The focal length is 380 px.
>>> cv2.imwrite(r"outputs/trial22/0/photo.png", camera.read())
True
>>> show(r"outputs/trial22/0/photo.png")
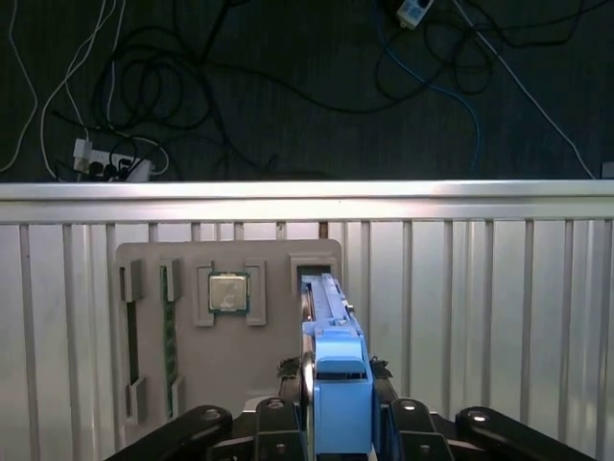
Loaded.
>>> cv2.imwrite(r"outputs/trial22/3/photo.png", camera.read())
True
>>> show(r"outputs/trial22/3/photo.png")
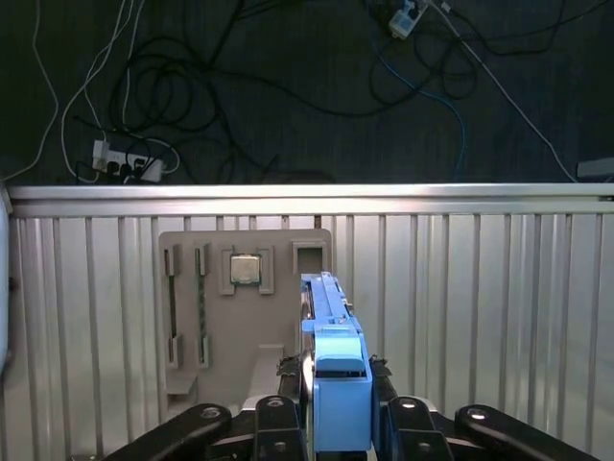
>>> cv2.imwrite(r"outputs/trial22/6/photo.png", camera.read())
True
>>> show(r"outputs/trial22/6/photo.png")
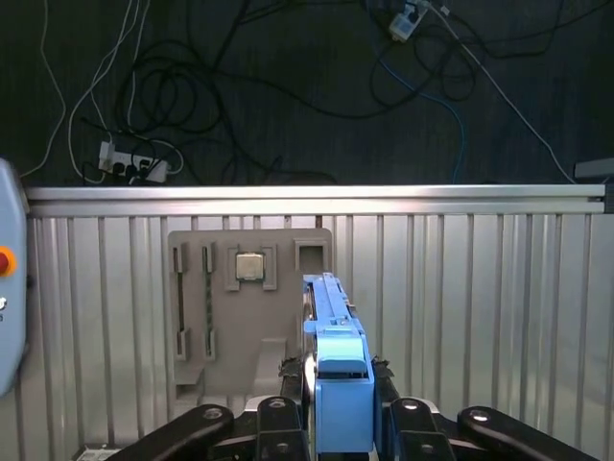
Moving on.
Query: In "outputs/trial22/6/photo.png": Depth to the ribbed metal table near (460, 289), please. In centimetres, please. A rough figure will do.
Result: 50 centimetres
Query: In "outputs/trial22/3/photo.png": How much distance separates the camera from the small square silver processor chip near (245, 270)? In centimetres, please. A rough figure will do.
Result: 45 centimetres
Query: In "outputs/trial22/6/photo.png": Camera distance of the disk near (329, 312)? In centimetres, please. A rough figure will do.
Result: 18 centimetres
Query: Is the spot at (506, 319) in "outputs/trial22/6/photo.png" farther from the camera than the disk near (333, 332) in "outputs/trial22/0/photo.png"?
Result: yes
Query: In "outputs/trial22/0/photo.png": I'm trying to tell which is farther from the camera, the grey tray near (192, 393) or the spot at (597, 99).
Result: the spot at (597, 99)
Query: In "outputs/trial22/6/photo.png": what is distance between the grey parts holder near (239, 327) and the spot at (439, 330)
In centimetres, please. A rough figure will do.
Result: 26 centimetres
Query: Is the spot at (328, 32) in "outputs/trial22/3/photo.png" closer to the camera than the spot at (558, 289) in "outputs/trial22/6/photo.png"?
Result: no
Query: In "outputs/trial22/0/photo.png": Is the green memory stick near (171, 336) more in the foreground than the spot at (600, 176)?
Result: yes
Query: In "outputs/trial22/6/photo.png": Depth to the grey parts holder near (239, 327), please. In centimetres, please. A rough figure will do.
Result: 49 centimetres
